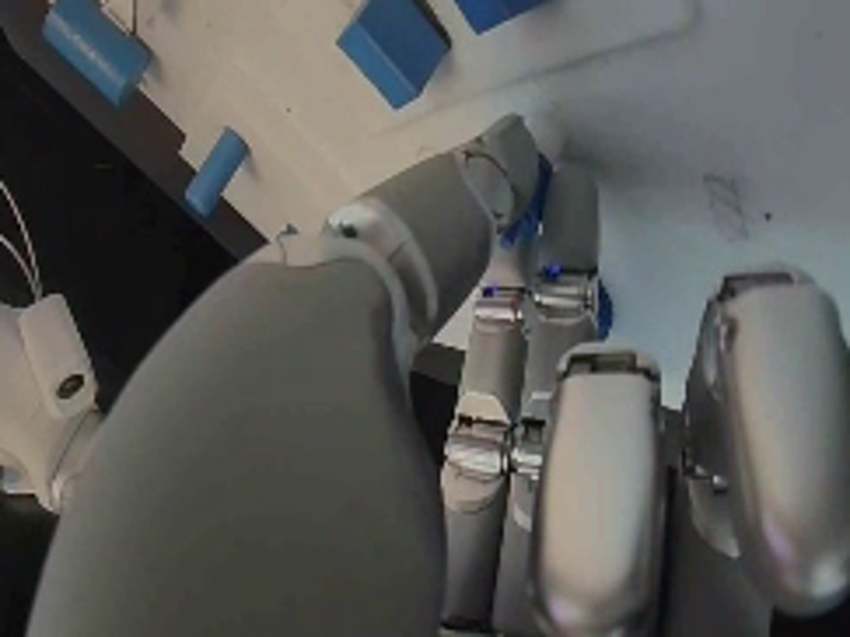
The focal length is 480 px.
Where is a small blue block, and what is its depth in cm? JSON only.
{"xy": [393, 36], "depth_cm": 10.0}
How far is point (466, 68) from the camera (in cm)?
11.2
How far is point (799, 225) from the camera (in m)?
0.090
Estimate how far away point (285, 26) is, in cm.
14.5
